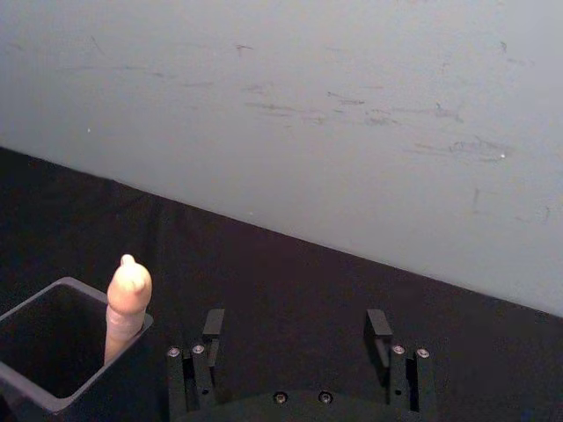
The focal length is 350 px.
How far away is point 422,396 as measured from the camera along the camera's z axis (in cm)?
11.6

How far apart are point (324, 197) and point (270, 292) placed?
130 millimetres

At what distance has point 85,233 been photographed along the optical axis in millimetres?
424

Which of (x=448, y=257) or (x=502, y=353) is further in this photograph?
(x=448, y=257)

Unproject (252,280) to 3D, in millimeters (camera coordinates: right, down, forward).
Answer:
(-29, 75, 374)

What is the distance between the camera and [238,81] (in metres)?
0.395

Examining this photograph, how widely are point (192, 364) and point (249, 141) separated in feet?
1.071

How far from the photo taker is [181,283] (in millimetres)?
364

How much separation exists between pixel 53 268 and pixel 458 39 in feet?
1.490

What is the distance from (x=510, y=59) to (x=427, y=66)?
0.063m

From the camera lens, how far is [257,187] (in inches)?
17.67

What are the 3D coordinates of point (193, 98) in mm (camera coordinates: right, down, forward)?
(-108, -140, 430)

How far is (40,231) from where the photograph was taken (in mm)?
422

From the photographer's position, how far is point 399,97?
0.332m

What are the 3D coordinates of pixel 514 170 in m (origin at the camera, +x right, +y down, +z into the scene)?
(0.217, -0.038, 0.318)

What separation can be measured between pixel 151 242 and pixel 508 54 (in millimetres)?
404

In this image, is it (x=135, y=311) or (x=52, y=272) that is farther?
(x=52, y=272)

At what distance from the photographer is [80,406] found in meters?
0.133

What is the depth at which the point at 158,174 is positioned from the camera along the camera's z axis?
20.13 inches

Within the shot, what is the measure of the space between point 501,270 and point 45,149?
70.6 centimetres

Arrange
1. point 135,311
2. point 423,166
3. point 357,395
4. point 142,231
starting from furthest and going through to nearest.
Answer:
1. point 142,231
2. point 423,166
3. point 357,395
4. point 135,311

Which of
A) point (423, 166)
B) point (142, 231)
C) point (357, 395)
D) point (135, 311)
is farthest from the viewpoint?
point (142, 231)

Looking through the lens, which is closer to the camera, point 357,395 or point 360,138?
point 357,395
